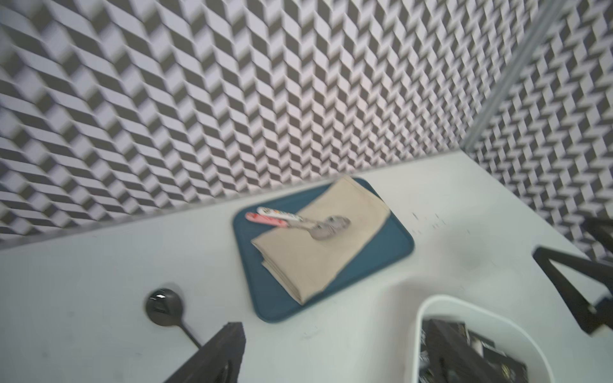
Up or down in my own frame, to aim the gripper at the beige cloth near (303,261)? down
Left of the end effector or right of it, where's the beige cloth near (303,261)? left
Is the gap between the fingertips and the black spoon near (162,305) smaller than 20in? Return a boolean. true
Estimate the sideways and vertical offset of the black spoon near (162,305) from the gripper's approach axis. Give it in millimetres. left: 220mm, then down: 168mm
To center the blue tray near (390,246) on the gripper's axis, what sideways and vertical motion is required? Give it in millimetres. right: 132mm, then down: 167mm
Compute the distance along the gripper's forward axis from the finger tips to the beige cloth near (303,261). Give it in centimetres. approximately 20.7cm
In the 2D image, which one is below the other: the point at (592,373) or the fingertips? the point at (592,373)
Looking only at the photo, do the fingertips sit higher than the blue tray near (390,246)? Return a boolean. false
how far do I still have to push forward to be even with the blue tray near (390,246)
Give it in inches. approximately 10.3in
